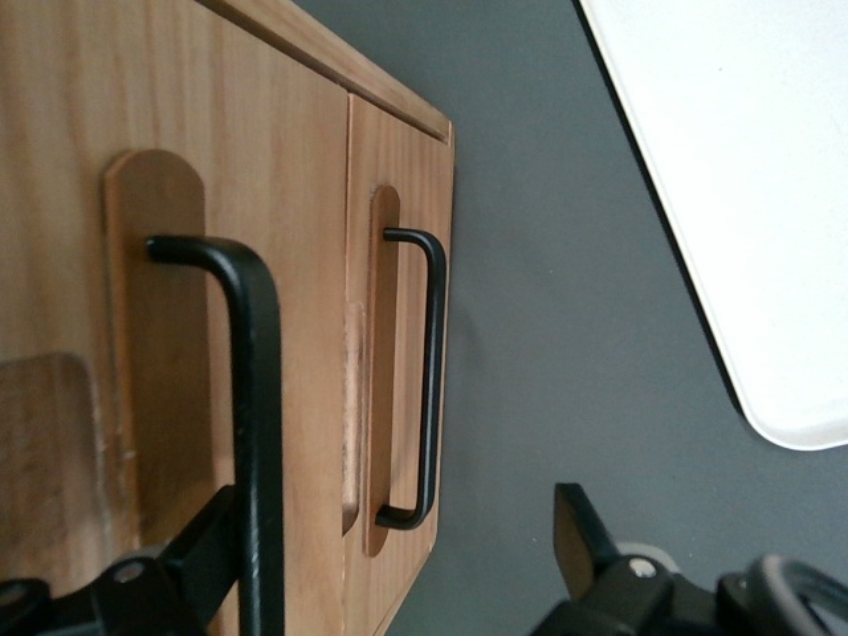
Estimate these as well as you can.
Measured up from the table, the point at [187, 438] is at 10.9 inches.
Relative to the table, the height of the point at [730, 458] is 0.0 inches.
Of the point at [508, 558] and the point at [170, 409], the point at [170, 409] is higher.
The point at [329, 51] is 7.3 inches above the table.
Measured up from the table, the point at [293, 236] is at 8.4 inches.
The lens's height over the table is 15.0 inches.
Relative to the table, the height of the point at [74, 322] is 11.9 inches.
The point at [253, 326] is 11.1 inches above the table.
